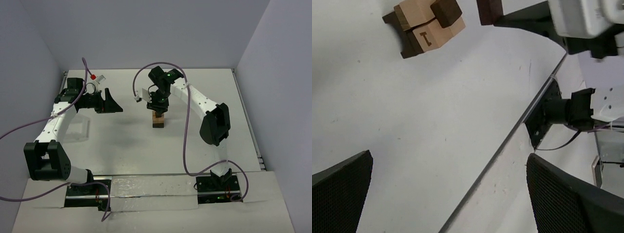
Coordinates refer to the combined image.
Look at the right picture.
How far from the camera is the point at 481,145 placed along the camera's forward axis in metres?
0.499

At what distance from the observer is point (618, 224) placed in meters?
0.062

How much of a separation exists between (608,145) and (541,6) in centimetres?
95.9

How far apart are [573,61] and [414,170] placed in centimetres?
66.1

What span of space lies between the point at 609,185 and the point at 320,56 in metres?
1.240

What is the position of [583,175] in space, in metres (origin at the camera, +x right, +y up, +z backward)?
(0.403, -0.208, -0.933)

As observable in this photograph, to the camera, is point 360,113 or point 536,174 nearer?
point 536,174

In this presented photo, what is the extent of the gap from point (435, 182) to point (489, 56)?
259 mm

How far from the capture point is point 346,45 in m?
0.305

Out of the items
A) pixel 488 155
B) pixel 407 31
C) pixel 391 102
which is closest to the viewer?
pixel 407 31

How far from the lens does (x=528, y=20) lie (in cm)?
25.0

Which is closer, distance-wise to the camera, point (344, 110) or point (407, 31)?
point (344, 110)

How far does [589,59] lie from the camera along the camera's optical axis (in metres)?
0.847

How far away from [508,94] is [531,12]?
1.029 ft

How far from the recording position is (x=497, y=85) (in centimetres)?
53.7

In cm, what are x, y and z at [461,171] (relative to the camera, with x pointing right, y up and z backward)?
(-1.2, -9.5, -45.6)

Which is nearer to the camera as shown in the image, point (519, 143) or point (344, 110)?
point (344, 110)

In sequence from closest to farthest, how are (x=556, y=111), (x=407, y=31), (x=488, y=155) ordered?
(x=407, y=31)
(x=488, y=155)
(x=556, y=111)

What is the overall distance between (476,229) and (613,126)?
646 mm

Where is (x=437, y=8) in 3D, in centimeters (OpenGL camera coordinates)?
(-3.5, 12.3, -30.3)

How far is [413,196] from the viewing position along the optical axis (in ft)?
1.243

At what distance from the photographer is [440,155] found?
0.419 metres

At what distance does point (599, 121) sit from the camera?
56.7 centimetres
